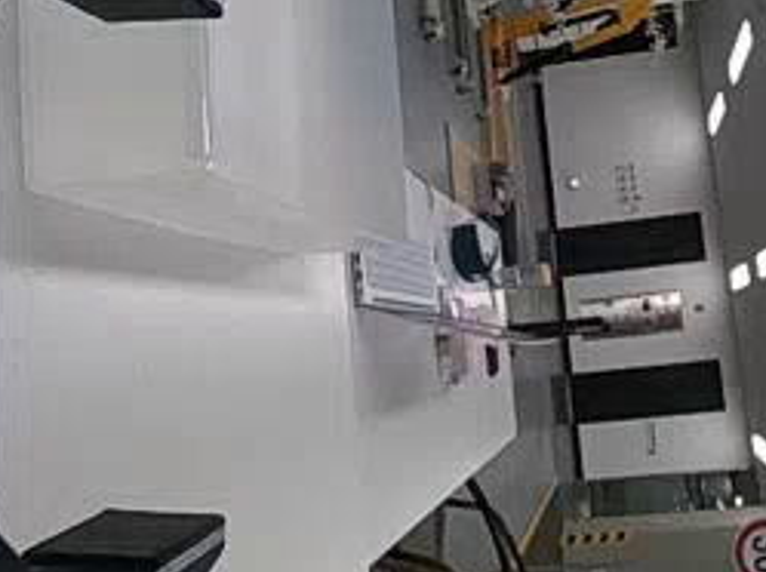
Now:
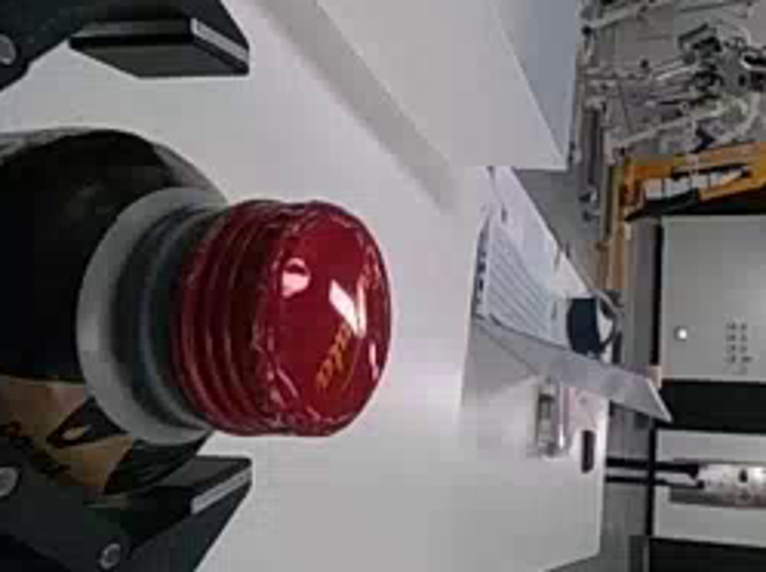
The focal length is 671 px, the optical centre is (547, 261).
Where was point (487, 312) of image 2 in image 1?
[371, 297]
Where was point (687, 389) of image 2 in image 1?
[587, 235]
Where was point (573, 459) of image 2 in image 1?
[478, 372]
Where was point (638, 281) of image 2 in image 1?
[524, 137]
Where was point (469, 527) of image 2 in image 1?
[391, 483]
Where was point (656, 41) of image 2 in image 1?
out of view
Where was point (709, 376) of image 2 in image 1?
[604, 220]
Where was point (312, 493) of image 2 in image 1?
out of view
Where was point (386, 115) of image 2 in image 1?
[234, 263]
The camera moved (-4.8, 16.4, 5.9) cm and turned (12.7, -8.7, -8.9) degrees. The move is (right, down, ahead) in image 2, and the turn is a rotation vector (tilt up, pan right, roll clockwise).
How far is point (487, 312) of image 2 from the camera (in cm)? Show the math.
In image 1: (371, 297)
Lens distortion: small
Without the rotation = (371, 297) rotated by (-12.7, 8.7, 8.9) degrees = (458, 426)
Disparity in y = 426 - 312 = 114 px
Pixels from centre = 426 - 261 = 165 px
Depth = (focal length * move down - pixels from centre * move ahead) / disparity = (671 * 16.4 - 165 * 5.9) / 114 = (11004.4 - 973.5) / 114 = 10030.9 / 114 = 88.0 cm
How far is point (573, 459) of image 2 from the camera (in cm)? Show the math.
In image 1: (478, 372)
Lens distortion: small
Without the rotation = (478, 372) rotated by (-12.7, 8.7, 8.9) degrees = (550, 527)
Disparity in y = 527 - 459 = 68 px
Pixels from centre = 527 - 261 = 266 px
Depth = (focal length * move down - pixels from centre * move ahead) / disparity = (671 * 16.4 - 266 * 5.9) / 68 = (11004.4 - 1569.4) / 68 = 9435 / 68 = 138.8 cm
